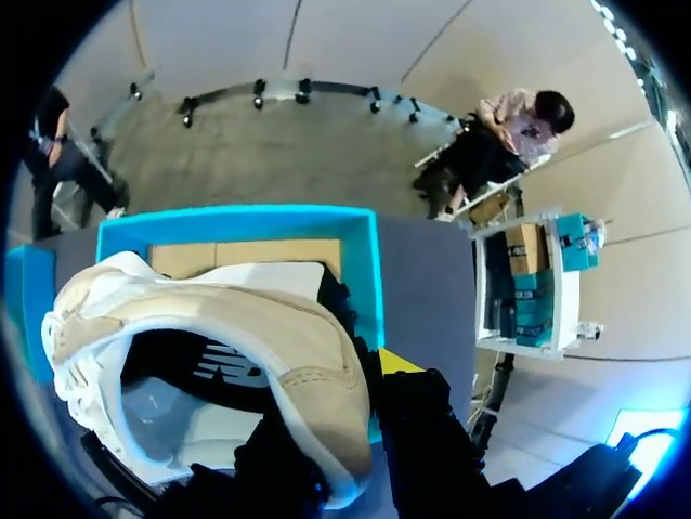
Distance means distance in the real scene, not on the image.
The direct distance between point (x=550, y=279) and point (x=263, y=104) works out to 217 cm.
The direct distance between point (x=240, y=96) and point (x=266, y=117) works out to 31 cm.
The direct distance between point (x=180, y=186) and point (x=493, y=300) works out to 202 cm.
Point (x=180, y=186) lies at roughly 98 cm from the camera.
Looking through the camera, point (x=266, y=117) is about 118 cm away.
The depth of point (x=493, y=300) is 124 cm.
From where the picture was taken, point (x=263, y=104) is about 118 cm away.
